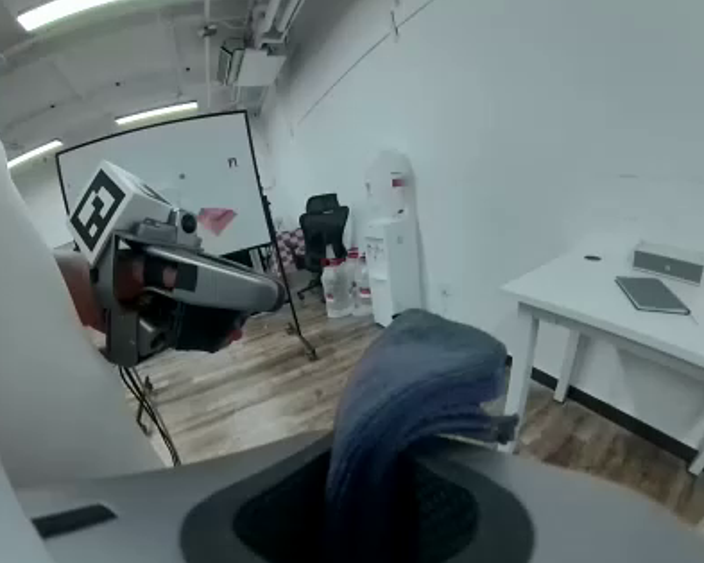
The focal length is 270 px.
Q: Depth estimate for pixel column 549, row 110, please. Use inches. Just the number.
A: 33.3
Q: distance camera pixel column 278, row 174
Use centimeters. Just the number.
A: 421.0
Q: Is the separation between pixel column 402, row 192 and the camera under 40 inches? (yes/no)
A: no
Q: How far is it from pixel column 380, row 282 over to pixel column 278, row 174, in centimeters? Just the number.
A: 321.3
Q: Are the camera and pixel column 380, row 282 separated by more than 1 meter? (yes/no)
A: yes
